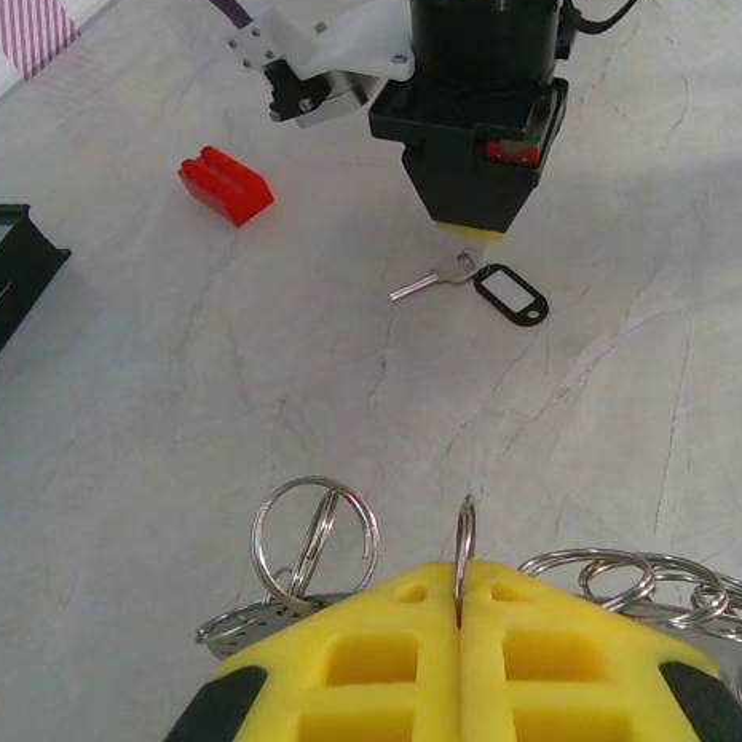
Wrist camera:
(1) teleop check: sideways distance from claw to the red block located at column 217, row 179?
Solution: 15.3 centimeters left to line up with the red block located at column 217, row 179.
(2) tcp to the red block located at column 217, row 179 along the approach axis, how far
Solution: I'd say 34.6 centimeters.
